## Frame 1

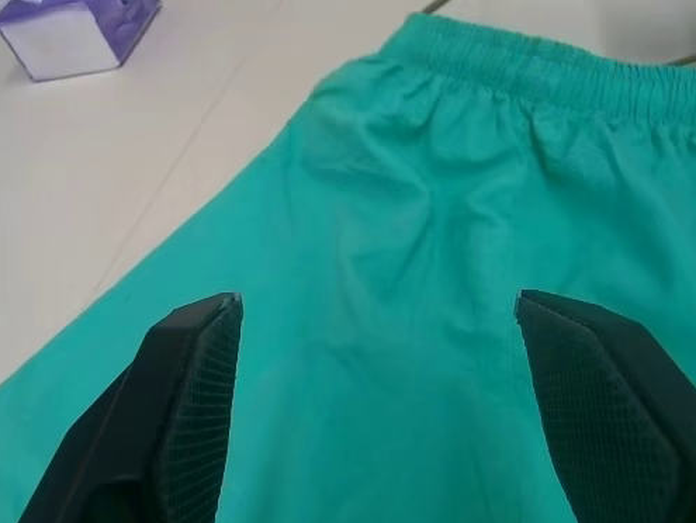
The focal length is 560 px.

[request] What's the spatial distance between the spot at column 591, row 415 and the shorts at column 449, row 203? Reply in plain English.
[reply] Approximately 0.170m.
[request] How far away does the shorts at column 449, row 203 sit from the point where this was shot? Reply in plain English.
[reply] It's about 0.240m away.
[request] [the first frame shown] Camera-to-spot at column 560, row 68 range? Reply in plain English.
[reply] It's 0.251m away.
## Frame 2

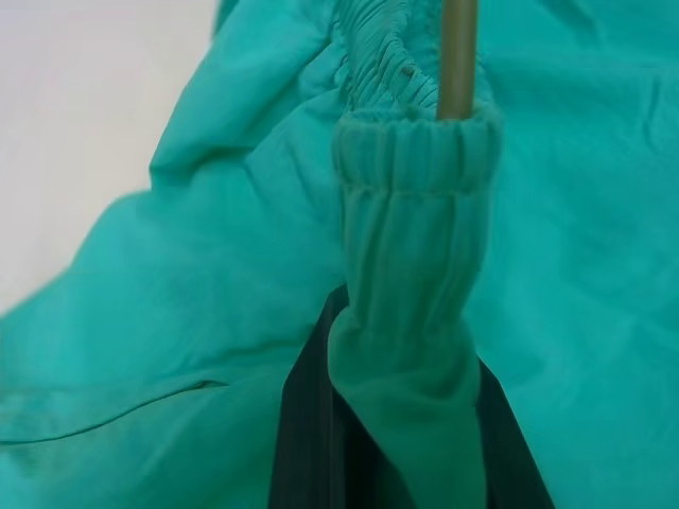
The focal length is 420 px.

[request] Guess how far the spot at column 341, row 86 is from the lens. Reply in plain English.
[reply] Somewhere near 0.113m.
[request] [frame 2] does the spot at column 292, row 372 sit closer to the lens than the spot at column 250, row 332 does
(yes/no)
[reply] Yes.
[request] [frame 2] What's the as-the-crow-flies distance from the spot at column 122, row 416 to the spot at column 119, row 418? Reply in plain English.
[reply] Estimated: 0.001m.
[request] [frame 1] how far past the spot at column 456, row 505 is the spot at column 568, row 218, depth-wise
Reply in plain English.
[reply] I'd say 0.056m.
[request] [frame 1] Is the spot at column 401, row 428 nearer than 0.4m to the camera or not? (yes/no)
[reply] Yes.
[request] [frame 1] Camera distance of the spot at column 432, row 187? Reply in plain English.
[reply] Depth: 0.247m.
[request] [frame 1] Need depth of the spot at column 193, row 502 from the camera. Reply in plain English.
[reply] Roughly 0.070m from the viewpoint.
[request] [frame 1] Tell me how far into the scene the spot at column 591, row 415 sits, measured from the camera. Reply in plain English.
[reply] Roughly 0.077m.
